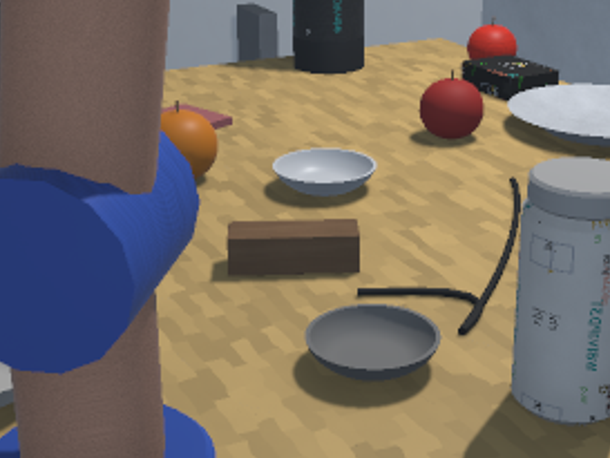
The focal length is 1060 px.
I'd like to know the distance between the spot at pixel (94, 233) and the bowl located at (372, 340). Report lengths in cm. Round it. Tell me briefly.
Answer: Roughly 29 cm in a straight line.
Looking at this photo, what's the depth of the bowl located at (372, 340) in cm? Round it. Tell me briefly.
Answer: Close to 65 cm.
Please determine how far apart the spot at pixel (535, 293) and the spot at pixel (557, 244) are. Report lengths in cm. Round it. Tell me briefly.
Answer: Best guess: 3 cm.
Okay, the spot at pixel (380, 338) versus the spot at pixel (130, 16): which one's closer to the camera? Tell me briefly.
Answer: The spot at pixel (130, 16) is closest.
What is the true 3D distance from the spot at pixel (380, 338) to the spot at pixel (130, 16) in cm? Round it. Tell me briefly.
Answer: Close to 32 cm.
Which lies at the greater depth: the spot at pixel (94, 233) or the spot at pixel (535, 293)? Tell me briefly.
Answer: Probably the spot at pixel (535, 293).
